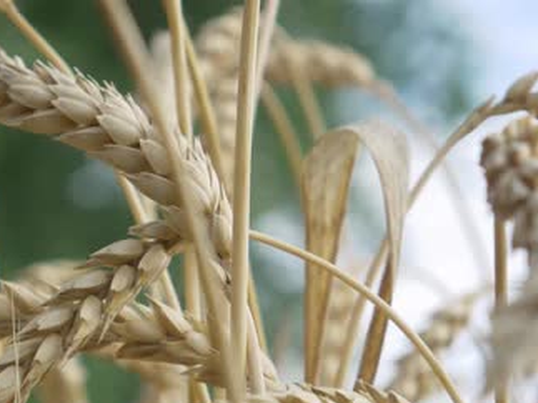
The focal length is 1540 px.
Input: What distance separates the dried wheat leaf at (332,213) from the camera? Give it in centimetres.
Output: About 41.0 centimetres.
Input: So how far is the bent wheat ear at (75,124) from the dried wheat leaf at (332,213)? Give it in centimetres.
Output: About 9.4 centimetres.
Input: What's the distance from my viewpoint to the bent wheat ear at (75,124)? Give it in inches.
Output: About 13.6 inches.
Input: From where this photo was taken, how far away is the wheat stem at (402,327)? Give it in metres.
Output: About 0.374 metres.
